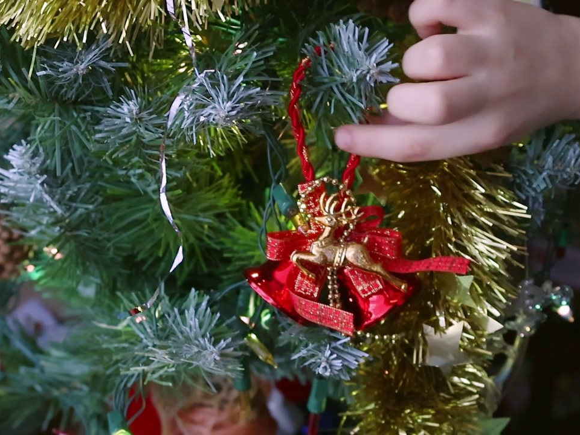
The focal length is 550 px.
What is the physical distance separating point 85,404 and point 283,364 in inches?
9.6

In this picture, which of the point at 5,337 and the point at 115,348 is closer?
the point at 115,348

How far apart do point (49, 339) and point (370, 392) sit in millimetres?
505

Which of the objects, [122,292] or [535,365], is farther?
[535,365]

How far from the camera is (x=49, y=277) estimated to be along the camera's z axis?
0.52 meters

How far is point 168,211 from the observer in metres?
0.35

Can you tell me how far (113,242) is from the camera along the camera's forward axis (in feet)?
1.58

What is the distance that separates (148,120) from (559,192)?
0.37m

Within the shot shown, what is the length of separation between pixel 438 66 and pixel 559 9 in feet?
1.42

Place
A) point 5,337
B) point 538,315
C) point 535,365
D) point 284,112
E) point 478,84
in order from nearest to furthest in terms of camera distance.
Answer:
point 478,84 < point 284,112 < point 538,315 < point 5,337 < point 535,365

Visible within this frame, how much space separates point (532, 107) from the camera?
1.20 feet

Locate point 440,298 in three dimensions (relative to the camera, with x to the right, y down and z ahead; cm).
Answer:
(11, 6, 41)

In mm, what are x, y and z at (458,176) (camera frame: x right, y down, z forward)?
(122, -30, 399)

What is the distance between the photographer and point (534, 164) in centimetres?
43

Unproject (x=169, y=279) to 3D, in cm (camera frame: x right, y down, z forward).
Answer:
(-12, 6, 53)

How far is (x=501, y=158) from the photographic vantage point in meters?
0.43

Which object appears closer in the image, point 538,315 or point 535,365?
point 538,315

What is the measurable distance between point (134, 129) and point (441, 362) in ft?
0.90

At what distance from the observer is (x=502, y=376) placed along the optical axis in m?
0.54

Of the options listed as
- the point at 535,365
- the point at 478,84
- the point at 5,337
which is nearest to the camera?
the point at 478,84

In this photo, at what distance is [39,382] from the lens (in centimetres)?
62

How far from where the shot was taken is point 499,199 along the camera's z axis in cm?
39

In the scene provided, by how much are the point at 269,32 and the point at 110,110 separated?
0.46 feet
